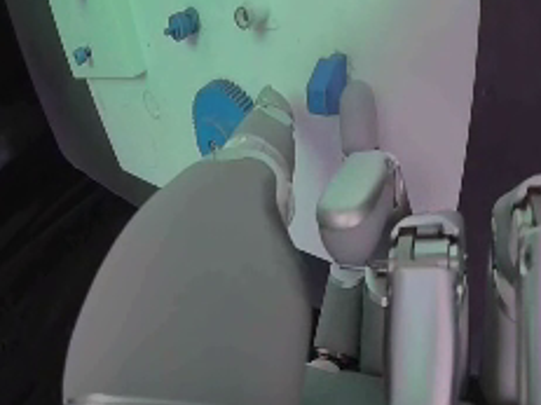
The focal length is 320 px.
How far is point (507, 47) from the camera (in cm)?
10.8
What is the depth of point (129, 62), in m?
0.227
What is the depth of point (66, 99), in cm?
39.1
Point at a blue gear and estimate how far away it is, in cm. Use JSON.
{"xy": [218, 106], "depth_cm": 19.4}
